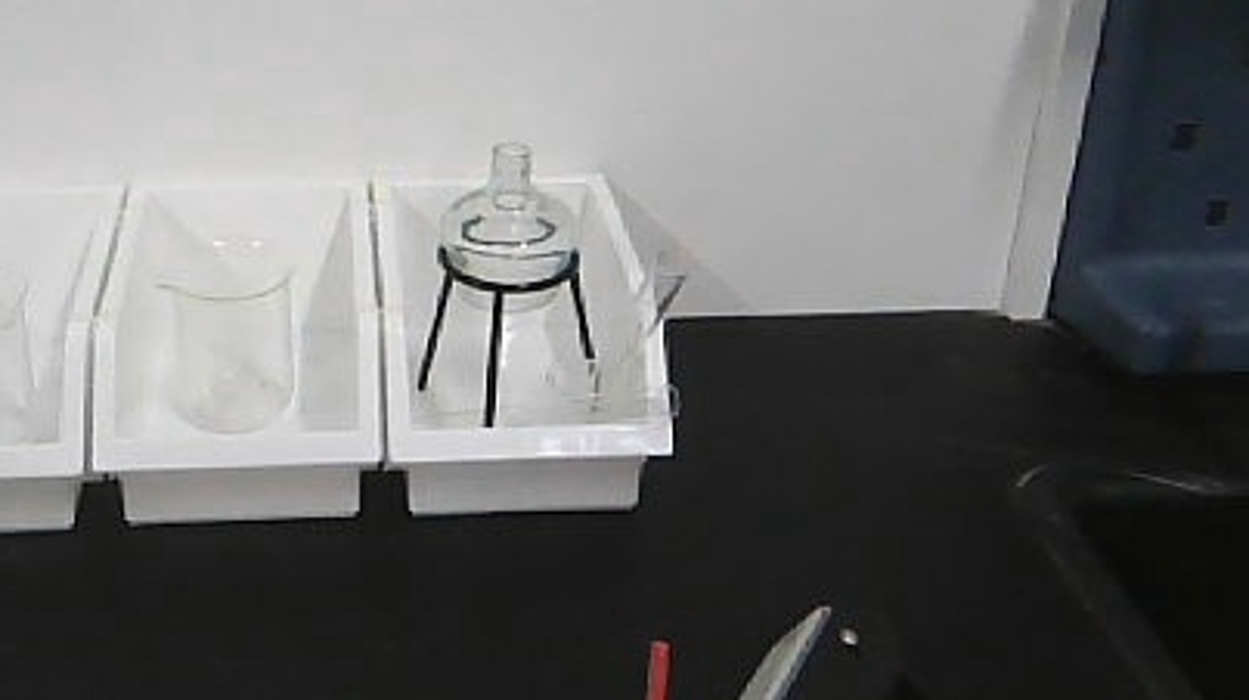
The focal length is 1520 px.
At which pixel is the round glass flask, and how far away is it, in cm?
(516, 252), 90.2 cm
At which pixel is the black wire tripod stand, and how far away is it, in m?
(503, 283), 0.868 m
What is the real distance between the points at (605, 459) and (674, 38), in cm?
29.2
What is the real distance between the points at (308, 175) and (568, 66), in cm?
18.3
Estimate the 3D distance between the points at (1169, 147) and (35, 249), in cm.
75.1
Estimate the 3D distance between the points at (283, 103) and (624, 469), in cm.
32.4
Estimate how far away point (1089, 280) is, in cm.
102.1
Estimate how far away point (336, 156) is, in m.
0.998
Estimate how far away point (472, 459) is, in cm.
82.6
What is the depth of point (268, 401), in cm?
95.3
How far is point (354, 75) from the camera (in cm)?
97.5
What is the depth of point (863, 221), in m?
1.036
